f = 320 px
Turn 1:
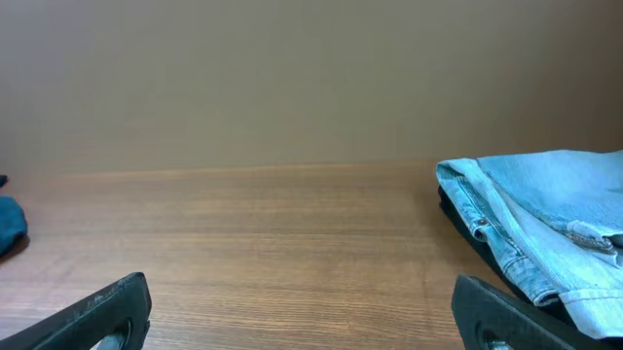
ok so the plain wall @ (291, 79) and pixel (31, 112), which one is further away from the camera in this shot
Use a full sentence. Of the two, the plain wall @ (291, 79) and pixel (31, 112), the farther is pixel (31, 112).
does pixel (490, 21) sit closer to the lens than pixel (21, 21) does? yes
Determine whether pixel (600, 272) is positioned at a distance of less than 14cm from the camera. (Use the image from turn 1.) no
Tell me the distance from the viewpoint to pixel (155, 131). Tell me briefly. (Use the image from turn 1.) Measured from the camera, pixel (155, 131) is 65.3cm away.
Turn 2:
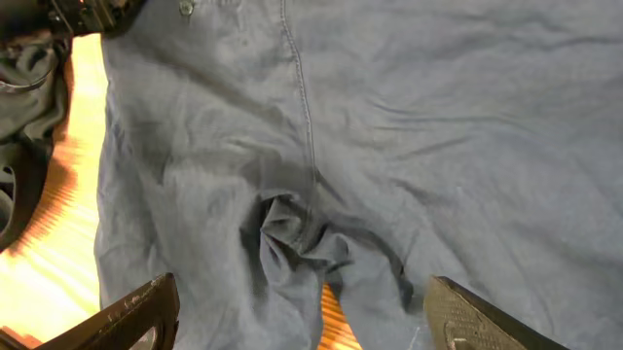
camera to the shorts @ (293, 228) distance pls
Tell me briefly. The camera sees the shorts @ (293, 228) at a depth of 26.7cm.
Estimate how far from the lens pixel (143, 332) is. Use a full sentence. From where the picture was taken, pixel (143, 332) is about 7.4cm away.
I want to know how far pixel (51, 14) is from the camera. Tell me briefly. Pixel (51, 14) sits 26.8cm from the camera.
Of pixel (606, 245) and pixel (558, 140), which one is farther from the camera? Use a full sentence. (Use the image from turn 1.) Measured from the camera, the farther of pixel (558, 140) and pixel (606, 245) is pixel (558, 140).
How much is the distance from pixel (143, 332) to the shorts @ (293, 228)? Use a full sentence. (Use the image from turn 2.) The real-world distance between pixel (143, 332) and the shorts @ (293, 228) is approximately 19.5cm.
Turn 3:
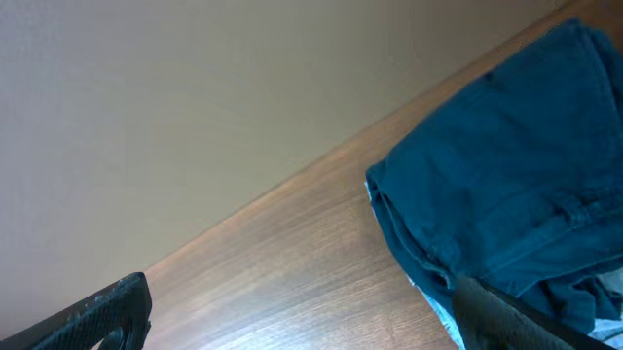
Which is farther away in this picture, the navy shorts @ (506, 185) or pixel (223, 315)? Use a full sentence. Comparing the navy shorts @ (506, 185) with pixel (223, 315), the object at greater depth is pixel (223, 315).
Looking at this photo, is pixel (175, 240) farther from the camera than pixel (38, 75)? yes
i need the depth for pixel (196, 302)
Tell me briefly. The z-distance from the camera to pixel (196, 302) is 57.7cm.
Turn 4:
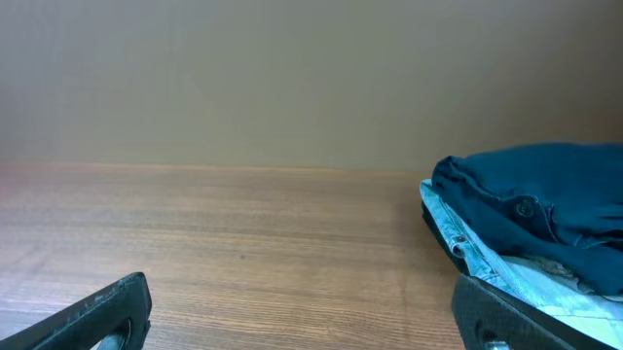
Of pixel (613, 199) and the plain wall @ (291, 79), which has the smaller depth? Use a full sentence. Of pixel (613, 199) and the plain wall @ (291, 79), the lower depth value goes to pixel (613, 199).
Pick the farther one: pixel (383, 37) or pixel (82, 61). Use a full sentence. Of pixel (383, 37) and pixel (82, 61), the one sitting further away is pixel (82, 61).
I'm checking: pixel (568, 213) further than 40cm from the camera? no
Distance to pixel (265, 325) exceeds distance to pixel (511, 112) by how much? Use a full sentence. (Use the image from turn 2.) The additional distance from the camera to pixel (265, 325), beyond pixel (511, 112), is 6.0cm.
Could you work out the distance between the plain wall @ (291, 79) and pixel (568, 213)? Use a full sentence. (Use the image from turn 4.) The vector from the plain wall @ (291, 79) to pixel (568, 213) has a length of 44.0cm.
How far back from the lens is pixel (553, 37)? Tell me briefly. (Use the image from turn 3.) The z-distance from the camera to pixel (553, 37) is 30.3cm.
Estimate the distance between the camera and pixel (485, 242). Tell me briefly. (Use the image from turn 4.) Measured from the camera, pixel (485, 242) is 30.6cm away.
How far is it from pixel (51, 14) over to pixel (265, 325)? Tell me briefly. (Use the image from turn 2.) The estimated distance from pixel (265, 325) to pixel (51, 14) is 32.5cm.
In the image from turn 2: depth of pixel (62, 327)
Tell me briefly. Pixel (62, 327) sits 39.5cm from the camera.
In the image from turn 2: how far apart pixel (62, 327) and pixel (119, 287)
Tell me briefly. A string stretched from pixel (62, 327) to pixel (119, 287) would measure 13.1cm.
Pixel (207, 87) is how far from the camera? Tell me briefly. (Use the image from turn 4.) The scene depth at pixel (207, 87) is 59.2cm.
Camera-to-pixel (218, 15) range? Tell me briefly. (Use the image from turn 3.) Judging by eye, pixel (218, 15) is 36.9cm from the camera.
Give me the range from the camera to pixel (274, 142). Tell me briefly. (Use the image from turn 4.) The estimated depth of pixel (274, 142) from the camera is 62.6cm.
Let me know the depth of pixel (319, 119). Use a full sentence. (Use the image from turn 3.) Relative to the camera, pixel (319, 119) sits at a depth of 51.6cm.
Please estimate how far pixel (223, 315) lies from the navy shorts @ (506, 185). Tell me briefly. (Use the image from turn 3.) distance from pixel (223, 315) to the navy shorts @ (506, 185) is roughly 45.9cm
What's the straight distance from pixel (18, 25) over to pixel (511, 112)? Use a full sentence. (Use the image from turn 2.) A straight line from pixel (18, 25) to pixel (511, 112) would be 38.6cm long.
